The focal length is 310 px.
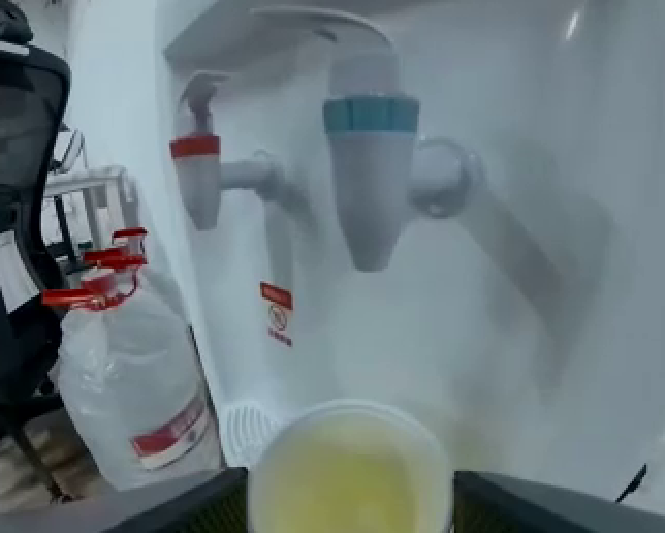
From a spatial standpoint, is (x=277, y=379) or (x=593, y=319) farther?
(x=277, y=379)

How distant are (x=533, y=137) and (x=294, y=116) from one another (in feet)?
0.309

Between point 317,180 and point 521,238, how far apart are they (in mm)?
84

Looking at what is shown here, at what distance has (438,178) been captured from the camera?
0.091 metres

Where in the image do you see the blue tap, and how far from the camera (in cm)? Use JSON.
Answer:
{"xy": [370, 166], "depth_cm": 7.7}

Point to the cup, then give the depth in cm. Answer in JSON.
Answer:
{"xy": [347, 498], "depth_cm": 8.9}

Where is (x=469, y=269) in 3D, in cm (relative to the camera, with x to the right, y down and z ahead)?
(4.3, 0.0, 9.3)

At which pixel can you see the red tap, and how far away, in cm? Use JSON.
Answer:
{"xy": [203, 166], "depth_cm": 14.7}

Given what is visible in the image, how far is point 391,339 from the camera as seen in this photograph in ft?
0.427

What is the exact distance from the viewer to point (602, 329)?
6.6cm

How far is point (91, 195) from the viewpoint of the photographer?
131.7 centimetres

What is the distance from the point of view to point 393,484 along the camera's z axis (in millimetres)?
89

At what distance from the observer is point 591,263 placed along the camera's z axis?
6.6 cm

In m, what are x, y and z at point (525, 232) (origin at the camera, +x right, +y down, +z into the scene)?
(0.053, -0.011, 0.078)

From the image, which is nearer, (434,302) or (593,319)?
(593,319)

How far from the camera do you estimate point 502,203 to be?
0.262 feet

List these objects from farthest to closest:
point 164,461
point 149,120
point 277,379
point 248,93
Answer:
point 149,120, point 164,461, point 277,379, point 248,93

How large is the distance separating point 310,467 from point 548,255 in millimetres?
101

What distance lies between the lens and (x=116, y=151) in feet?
4.183
